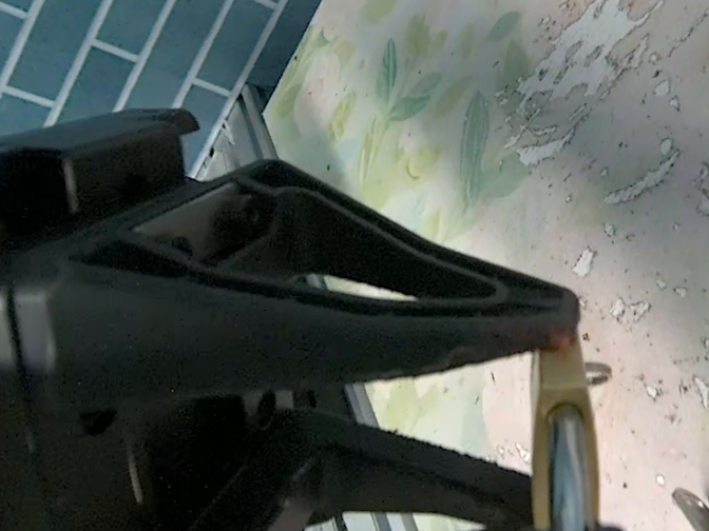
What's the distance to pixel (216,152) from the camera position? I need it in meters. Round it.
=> 0.74 m.
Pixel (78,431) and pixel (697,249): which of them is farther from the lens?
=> Pixel (697,249).
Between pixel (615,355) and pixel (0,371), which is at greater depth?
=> Pixel (615,355).
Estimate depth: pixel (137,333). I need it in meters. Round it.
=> 0.12 m.
